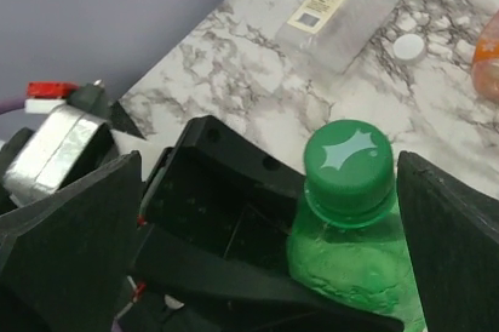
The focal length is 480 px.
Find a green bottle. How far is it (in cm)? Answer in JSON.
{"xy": [348, 251], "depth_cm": 18.6}
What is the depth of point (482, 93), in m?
0.52
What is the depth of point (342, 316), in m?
0.21
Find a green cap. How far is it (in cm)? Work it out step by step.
Position in the image: (348, 154)
Endpoints: (349, 120), (349, 225)
Apparent size = 225 - 120 = 105 px
Actual size ≈ 3.5 cm
Distance = focal length · actual size / apparent size = 480 · 3.5 / 105 = 16.0 cm
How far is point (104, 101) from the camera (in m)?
0.22
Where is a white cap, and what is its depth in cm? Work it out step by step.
Position in the image: (409, 46)
Endpoints: (393, 49), (425, 49)
Apparent size = 425 - 393 = 32 px
Actual size ≈ 4.0 cm
Distance = focal length · actual size / apparent size = 480 · 4.0 / 32 = 60.0 cm
